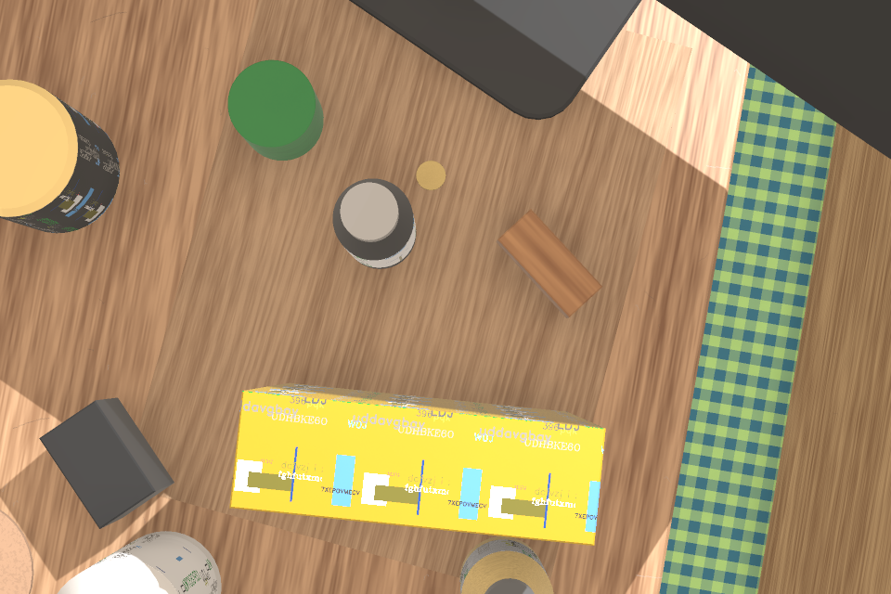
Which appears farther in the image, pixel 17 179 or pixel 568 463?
pixel 17 179

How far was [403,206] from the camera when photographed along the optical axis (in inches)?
30.68

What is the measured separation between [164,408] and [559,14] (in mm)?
337

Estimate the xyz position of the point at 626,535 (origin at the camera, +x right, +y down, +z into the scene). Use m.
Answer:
(0.109, 0.143, 0.875)

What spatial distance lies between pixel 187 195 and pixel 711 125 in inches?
12.65

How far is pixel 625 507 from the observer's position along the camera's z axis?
0.876 meters

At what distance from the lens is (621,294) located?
88.1cm

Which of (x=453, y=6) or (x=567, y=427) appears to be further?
(x=453, y=6)

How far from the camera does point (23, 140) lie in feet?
2.539

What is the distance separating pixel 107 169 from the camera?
0.847 metres

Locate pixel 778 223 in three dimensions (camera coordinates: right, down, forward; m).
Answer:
(0.404, -0.090, 1.767)

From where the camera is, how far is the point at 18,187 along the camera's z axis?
773 mm

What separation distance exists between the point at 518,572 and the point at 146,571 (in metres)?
0.197

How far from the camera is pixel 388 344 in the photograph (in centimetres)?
87.9

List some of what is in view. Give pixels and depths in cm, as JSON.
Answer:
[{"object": "block", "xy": [107, 460], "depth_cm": 81.8}, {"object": "cylinder", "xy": [276, 109], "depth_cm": 82.7}]

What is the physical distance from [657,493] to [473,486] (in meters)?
0.240

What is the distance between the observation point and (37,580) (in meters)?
0.874
